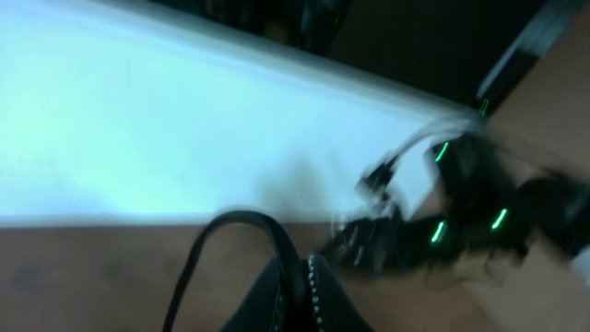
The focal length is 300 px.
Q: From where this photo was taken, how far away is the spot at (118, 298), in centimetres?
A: 47.2 centimetres
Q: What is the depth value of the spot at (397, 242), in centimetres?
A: 33.0 centimetres
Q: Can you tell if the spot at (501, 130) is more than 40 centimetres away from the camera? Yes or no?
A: yes
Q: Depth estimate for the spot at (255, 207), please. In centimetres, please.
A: 68.8 centimetres
